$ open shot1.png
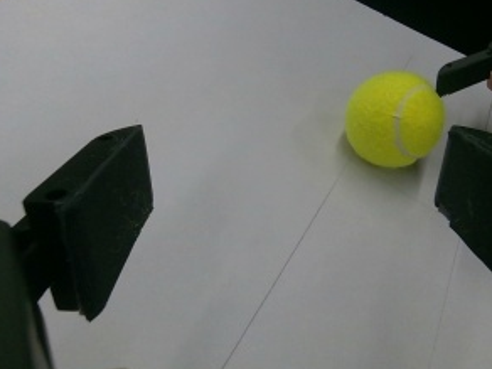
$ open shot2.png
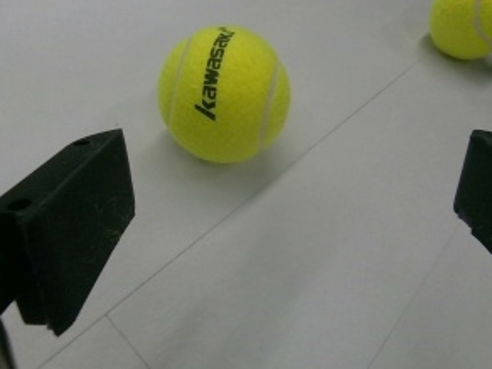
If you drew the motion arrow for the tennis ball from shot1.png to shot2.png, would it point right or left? Left
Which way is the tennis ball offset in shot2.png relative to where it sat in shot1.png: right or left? Left
